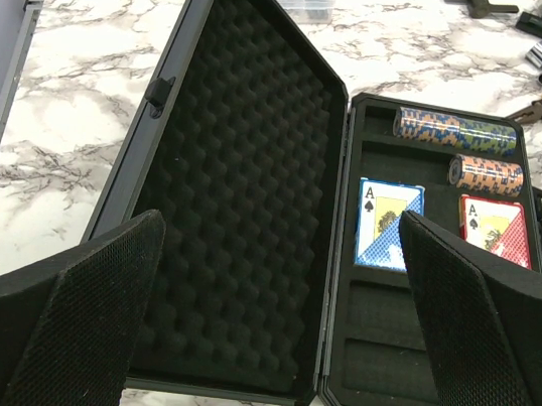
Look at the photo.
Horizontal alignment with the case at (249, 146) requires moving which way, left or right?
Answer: left
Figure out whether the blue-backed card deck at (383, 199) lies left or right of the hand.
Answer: right
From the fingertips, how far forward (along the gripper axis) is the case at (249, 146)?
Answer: 15.5 cm
